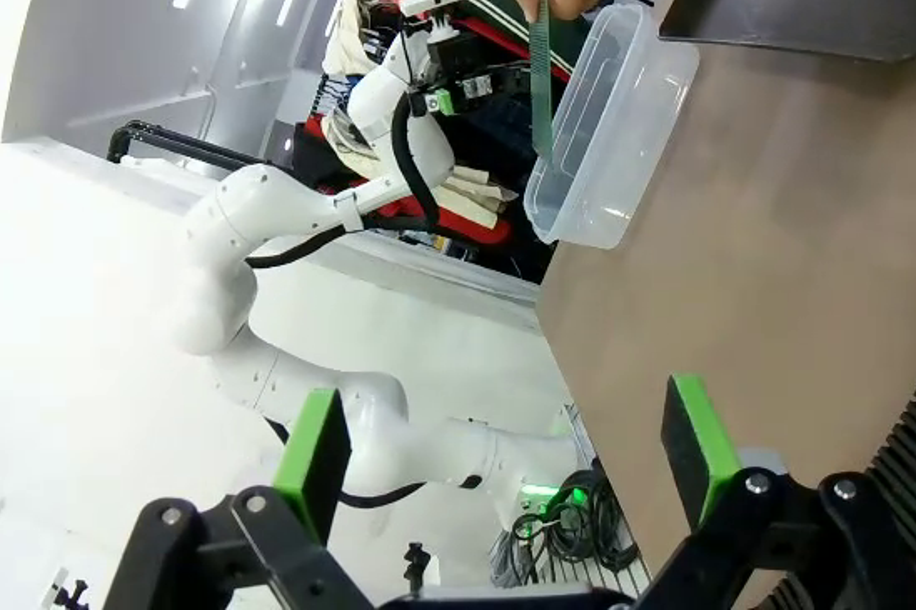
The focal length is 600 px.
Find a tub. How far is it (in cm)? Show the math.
Pixel: (611, 129)
Endpoints: (564, 240), (656, 19)
Apparent size = √((656 - 564)² + (240 - 19)²) = 239 px
Actual size ≈ 29.6 cm
Depth = focal length × actual size / apparent size = 600 × 29.6 / 239 = 74.3 cm
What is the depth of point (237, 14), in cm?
399.8
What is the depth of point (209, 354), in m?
0.788
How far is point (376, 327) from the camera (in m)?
2.017
